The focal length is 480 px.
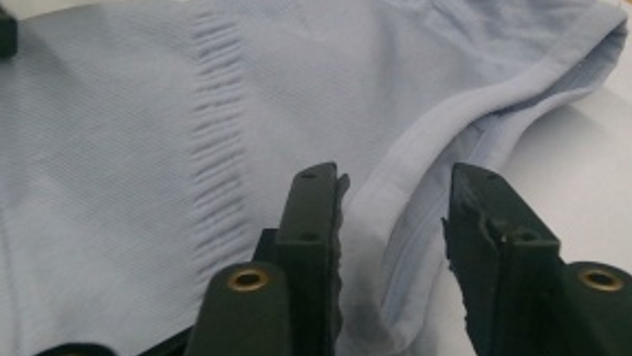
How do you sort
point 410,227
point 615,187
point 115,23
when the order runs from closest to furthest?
1. point 410,227
2. point 115,23
3. point 615,187

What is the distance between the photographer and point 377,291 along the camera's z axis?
10.9cm

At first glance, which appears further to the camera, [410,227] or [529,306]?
[410,227]

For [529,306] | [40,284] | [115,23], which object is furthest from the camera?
[115,23]

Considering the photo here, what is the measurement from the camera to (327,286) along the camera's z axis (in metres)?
0.07

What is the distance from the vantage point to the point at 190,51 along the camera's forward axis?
15.3 centimetres

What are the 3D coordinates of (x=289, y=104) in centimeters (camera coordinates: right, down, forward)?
(-0.8, -2.2, 14.4)

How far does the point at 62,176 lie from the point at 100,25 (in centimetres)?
5.6

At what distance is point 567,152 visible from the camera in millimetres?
210

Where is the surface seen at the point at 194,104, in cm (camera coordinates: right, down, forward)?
(-3.5, -2.1, 14.0)

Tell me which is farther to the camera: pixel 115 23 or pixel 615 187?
pixel 615 187

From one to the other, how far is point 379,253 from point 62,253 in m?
0.08

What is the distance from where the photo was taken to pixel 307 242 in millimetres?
73

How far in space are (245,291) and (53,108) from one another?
0.10 m

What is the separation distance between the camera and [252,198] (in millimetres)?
128

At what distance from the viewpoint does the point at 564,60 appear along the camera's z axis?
19.3 centimetres

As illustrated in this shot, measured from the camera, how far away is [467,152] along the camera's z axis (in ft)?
0.56

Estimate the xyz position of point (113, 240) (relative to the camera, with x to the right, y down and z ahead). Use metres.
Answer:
(-0.050, 0.016, 0.123)

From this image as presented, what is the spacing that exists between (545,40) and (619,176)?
70 mm

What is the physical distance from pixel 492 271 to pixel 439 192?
79 mm

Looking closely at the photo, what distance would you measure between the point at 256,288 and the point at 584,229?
0.17m

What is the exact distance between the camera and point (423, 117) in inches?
6.32

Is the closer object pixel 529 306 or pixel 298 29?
pixel 529 306
